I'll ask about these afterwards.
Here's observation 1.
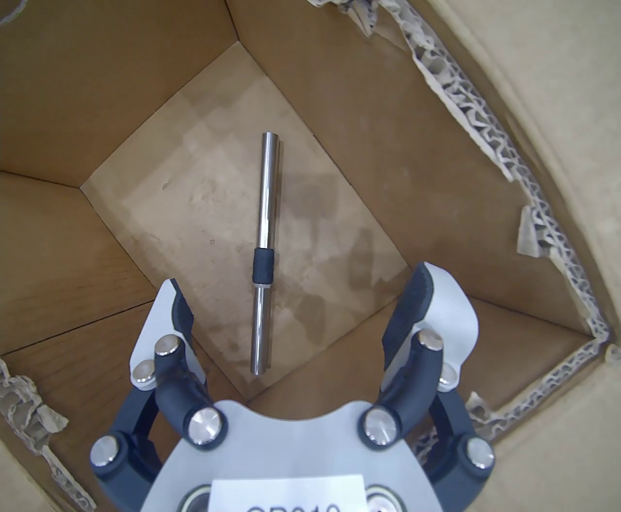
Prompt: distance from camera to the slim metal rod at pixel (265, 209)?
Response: 22.6 centimetres

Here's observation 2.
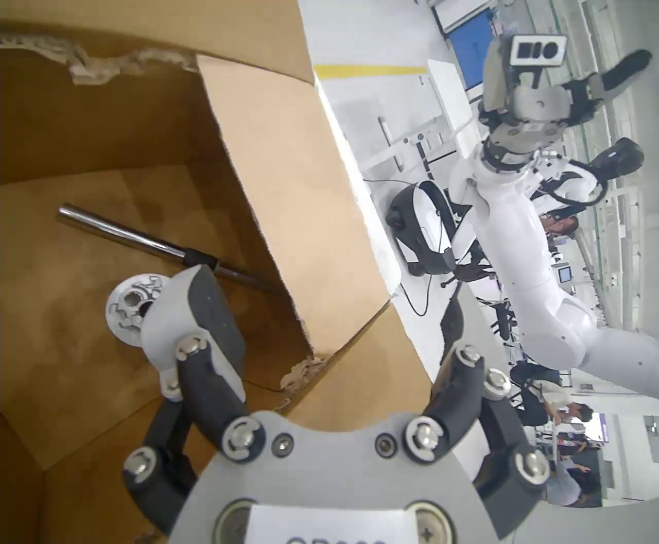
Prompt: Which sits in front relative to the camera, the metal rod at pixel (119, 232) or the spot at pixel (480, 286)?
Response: The metal rod at pixel (119, 232)

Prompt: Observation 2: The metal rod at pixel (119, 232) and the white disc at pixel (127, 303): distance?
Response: 7.1 centimetres

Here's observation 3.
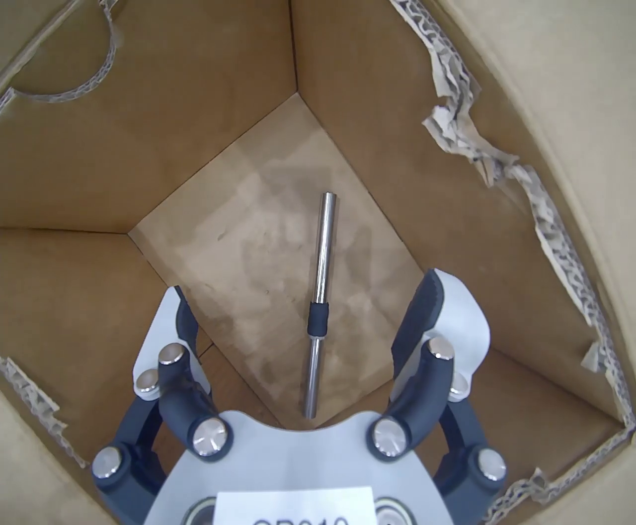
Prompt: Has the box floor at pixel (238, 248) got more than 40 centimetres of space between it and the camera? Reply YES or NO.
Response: NO

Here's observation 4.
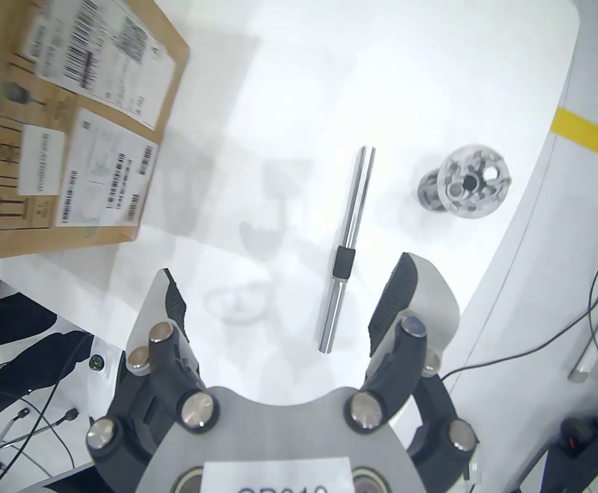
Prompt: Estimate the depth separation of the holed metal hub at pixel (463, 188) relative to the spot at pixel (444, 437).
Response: 12.3 centimetres

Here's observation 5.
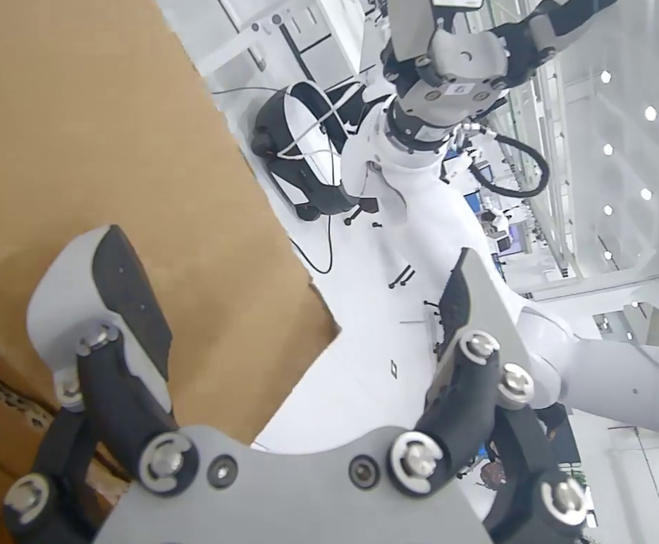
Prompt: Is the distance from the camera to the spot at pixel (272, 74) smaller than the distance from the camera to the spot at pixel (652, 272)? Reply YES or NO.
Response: YES

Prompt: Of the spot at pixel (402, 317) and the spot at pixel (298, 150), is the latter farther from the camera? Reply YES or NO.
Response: NO

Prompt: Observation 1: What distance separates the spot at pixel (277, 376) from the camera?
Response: 24.5 centimetres

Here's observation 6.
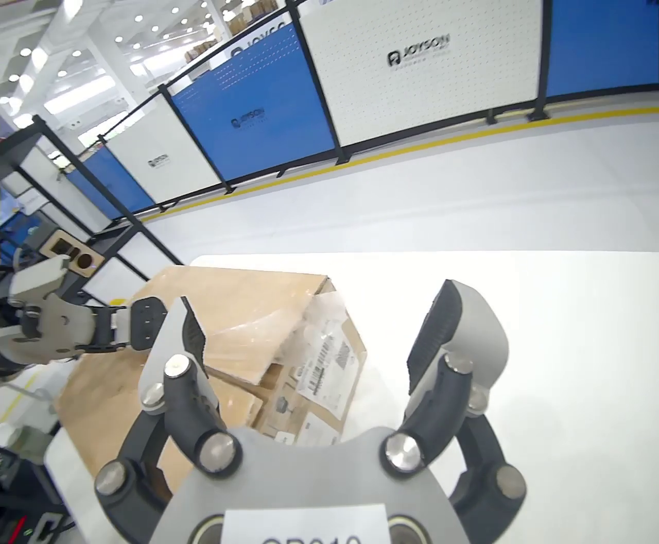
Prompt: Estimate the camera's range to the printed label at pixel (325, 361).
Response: 25.3 centimetres

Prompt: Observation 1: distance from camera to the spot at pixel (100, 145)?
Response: 22.5 centimetres

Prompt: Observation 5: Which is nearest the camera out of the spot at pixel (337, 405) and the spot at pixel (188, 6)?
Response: The spot at pixel (188, 6)

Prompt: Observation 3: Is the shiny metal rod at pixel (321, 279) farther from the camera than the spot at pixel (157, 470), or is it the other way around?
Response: The shiny metal rod at pixel (321, 279)

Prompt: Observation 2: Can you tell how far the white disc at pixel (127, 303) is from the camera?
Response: 19.9 centimetres

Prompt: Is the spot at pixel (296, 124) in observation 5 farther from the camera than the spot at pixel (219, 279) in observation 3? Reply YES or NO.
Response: YES

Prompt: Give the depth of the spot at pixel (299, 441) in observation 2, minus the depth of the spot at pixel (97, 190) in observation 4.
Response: -14.7 centimetres

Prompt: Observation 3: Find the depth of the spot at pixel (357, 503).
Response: 5.1 centimetres

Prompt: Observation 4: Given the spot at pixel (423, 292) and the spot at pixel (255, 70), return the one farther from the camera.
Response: The spot at pixel (255, 70)

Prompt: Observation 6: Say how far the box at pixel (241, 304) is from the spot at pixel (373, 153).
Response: 234.2 centimetres

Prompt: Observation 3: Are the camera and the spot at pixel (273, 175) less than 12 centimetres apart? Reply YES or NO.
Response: NO

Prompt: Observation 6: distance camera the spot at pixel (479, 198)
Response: 135.6 centimetres

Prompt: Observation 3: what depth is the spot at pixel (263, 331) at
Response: 25.5 centimetres

